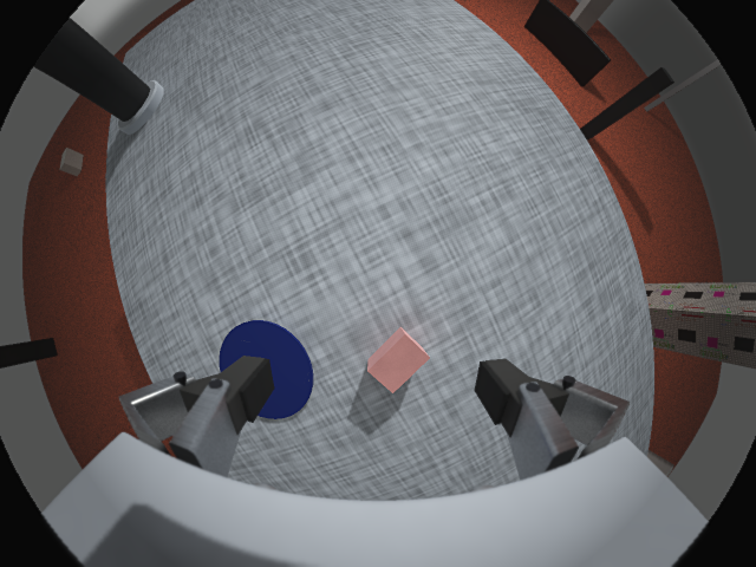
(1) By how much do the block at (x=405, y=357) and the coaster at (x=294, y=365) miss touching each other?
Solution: 48 mm
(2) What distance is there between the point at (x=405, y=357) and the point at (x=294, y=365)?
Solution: 94 mm
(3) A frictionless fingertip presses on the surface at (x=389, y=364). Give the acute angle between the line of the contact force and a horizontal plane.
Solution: 90 degrees
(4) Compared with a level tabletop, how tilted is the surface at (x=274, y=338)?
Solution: 0 degrees
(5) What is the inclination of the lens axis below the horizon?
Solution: 89 degrees
